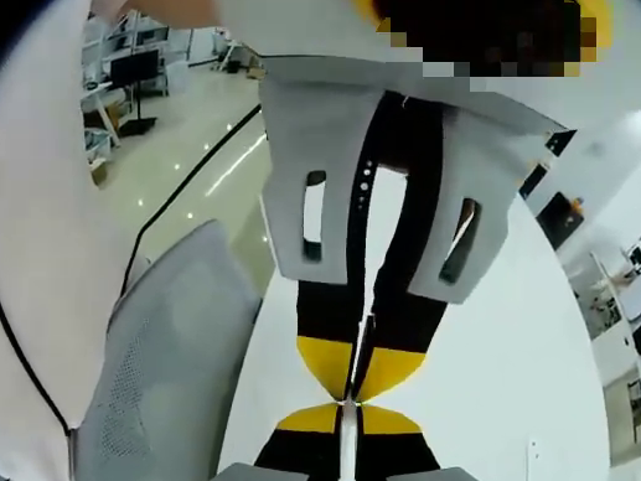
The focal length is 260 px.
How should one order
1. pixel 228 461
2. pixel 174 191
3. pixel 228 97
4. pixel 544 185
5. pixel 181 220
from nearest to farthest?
pixel 228 461, pixel 181 220, pixel 174 191, pixel 544 185, pixel 228 97

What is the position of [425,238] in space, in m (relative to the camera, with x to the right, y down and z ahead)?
(0.029, -0.001, 0.068)

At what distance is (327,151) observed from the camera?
65 millimetres

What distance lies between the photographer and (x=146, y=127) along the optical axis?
8.321ft

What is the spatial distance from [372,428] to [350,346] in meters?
0.031

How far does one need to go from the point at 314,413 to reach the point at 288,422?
0.012 m

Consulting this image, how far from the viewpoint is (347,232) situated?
2.88 inches

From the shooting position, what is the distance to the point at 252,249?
1767 millimetres

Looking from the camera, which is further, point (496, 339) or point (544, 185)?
point (544, 185)

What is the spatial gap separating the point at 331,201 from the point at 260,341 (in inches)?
13.49

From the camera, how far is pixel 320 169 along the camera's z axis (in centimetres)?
6.8

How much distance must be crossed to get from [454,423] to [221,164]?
8.674ft

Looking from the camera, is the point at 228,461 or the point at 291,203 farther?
the point at 228,461

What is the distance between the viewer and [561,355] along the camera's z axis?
1.533 feet

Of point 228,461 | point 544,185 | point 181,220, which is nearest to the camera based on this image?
point 228,461

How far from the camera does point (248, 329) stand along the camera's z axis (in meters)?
0.380

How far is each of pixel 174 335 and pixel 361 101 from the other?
0.313 metres

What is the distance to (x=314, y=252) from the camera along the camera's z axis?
0.080m

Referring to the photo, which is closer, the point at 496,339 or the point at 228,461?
the point at 228,461

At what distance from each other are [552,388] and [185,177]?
2676mm

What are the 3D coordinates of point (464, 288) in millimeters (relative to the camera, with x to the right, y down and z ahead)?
(44, 14, 70)

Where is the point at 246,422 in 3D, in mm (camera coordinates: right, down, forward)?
(-105, 231, 272)

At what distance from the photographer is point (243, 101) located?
3.652 m
